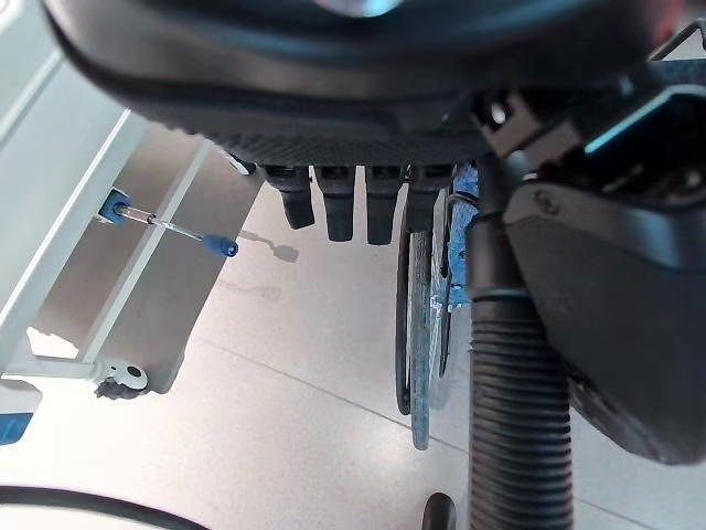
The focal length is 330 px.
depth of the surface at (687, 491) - 56.9 cm
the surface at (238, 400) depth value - 79.4 cm
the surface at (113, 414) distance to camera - 85.2 cm
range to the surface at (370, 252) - 84.4 cm
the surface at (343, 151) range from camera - 7.7 cm
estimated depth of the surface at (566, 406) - 6.0 cm
